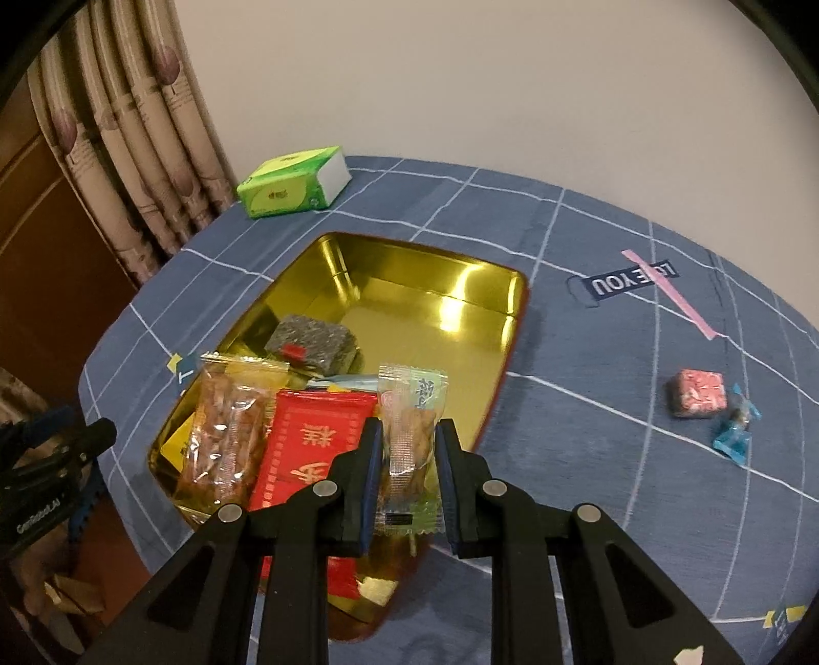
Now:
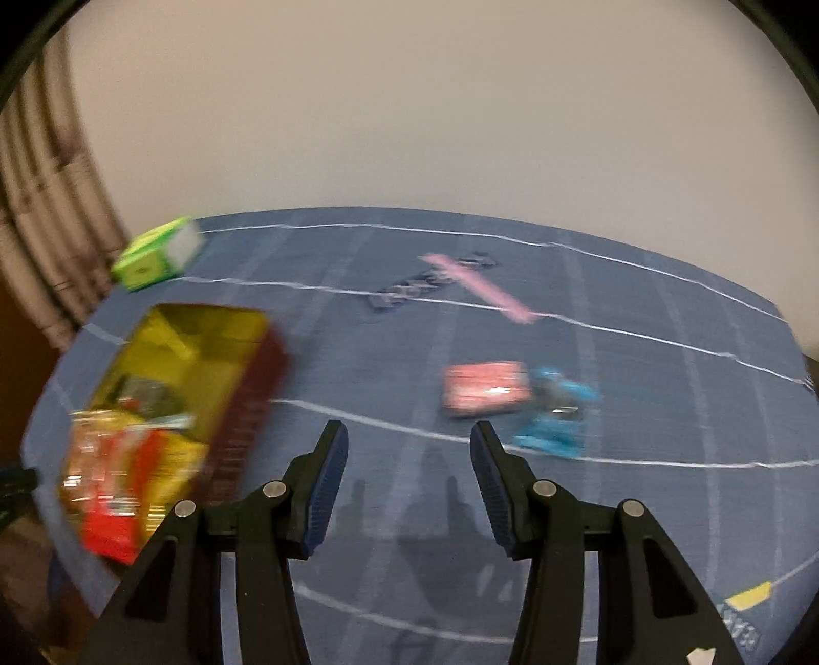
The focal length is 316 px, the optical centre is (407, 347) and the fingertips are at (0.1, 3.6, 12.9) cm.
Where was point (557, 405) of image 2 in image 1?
[745, 418]
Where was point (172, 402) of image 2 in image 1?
[353, 357]
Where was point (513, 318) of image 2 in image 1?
[701, 332]
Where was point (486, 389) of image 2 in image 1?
[707, 395]
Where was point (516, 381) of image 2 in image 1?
[722, 393]
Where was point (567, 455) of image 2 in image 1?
[739, 462]
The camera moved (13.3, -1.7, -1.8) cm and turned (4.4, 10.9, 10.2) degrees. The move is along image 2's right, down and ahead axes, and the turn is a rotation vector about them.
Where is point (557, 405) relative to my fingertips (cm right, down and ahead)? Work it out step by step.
Match in image 1: (745, 418)
Lens distortion: too large to triangulate
Depth by eye ≈ 18.4 cm
Right of the camera ≈ 9.6 cm
Down from the camera ≈ 3.8 cm
From the fingertips = (right, down, depth) - fingertips = (9.6, 3.8, 18.4) - (0.1, 3.6, 12.9) = (9.5, 0.2, 5.5) cm
Between the fingers? no
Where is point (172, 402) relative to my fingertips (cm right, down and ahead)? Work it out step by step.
Match in image 1: (353, 357)
Lens distortion: too large to triangulate
Depth by eye ≈ 22.1 cm
Right of the camera ≈ -20.9 cm
Down from the camera ≈ 4.9 cm
From the fingertips = (right, down, depth) - fingertips = (-20.9, 4.9, 22.1) - (0.1, 3.6, 12.9) = (-21.0, 1.3, 9.2) cm
Between the fingers? no
